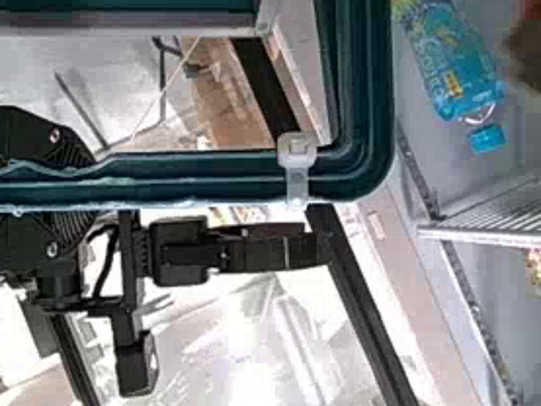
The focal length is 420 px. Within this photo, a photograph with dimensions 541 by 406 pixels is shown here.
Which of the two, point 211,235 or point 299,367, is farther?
point 299,367

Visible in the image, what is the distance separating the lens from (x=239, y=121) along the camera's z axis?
0.62 meters

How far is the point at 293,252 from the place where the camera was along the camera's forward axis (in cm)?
31.6

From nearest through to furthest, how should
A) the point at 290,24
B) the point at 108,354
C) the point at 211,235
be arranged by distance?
the point at 211,235 < the point at 290,24 < the point at 108,354

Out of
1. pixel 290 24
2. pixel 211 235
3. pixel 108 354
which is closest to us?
pixel 211 235

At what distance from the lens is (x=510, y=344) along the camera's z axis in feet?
1.95

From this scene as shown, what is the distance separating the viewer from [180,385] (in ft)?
2.22

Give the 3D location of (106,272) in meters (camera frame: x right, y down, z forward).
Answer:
(-0.145, 0.061, 0.363)

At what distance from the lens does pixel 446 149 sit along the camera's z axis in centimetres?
59.0

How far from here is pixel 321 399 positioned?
2.139ft

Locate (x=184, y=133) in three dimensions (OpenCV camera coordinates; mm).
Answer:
(-137, -110, 659)

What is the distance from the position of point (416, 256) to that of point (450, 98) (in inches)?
9.02

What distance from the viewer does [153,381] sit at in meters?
0.37

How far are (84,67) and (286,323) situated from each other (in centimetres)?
52.8

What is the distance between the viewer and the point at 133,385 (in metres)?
0.35

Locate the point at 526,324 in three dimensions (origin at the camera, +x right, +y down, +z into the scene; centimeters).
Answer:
(34.2, 16.4, 59.8)

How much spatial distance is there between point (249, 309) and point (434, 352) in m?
0.26

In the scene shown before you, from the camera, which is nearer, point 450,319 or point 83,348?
point 450,319

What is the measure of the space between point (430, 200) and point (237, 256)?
1.186 feet

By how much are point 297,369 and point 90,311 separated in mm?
393

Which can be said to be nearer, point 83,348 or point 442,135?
point 442,135

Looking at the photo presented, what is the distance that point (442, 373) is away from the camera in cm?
57.9

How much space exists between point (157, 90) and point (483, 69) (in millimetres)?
460
